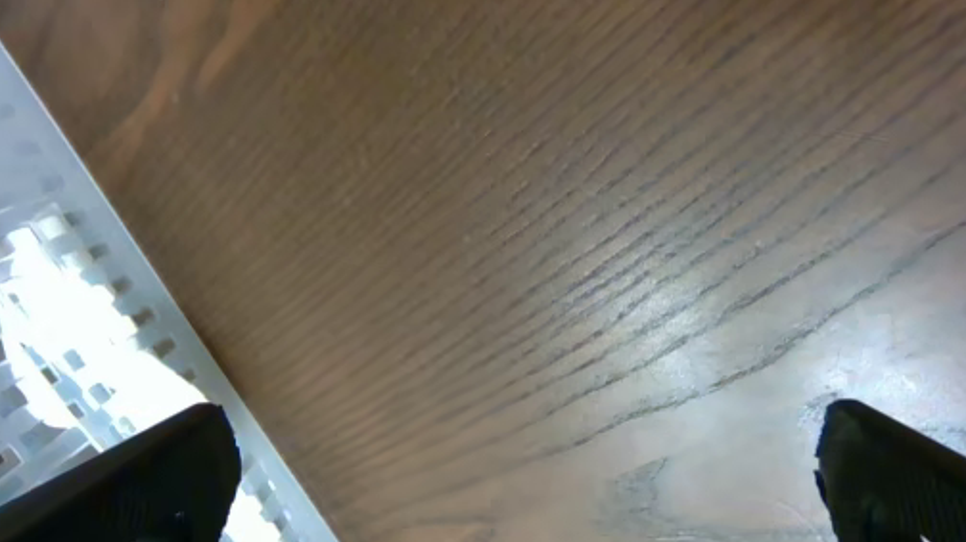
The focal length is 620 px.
In camera coordinates, the white basket at (x=58, y=357) has a depth of 20 cm.
The lateral correction needed for the white basket at (x=58, y=357) is to the left.
